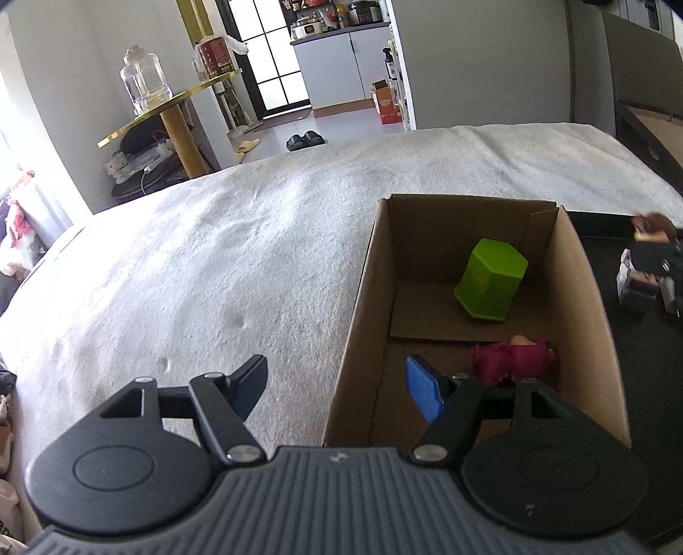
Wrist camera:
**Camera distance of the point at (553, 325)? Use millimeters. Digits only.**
196

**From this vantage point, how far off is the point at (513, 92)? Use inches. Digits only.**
43.7

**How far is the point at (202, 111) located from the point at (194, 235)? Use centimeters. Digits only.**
126.4

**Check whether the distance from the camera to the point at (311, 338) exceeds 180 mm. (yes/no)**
Yes

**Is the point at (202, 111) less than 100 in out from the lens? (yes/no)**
Yes

